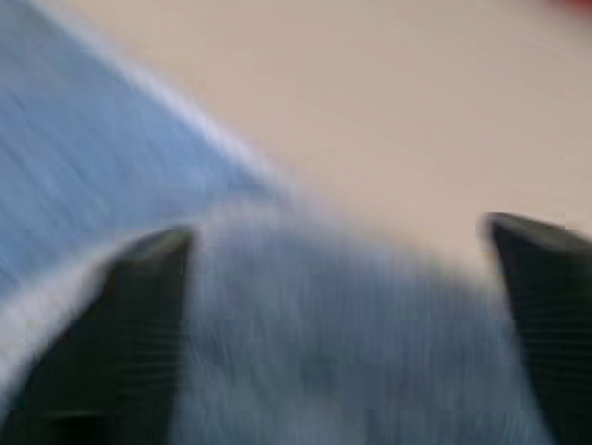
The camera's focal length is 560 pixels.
The real-world distance between point 132,324 and point 130,292 is approximately 0.2 in.
The real-world distance between point 128,51 and point 66,358 is approximately 7.1 in.
The real-world distance between point 7,220 and point 148,297 is approximately 3.9 in.
From the viewpoint of this photo, point 130,292 is 3.0 in away.
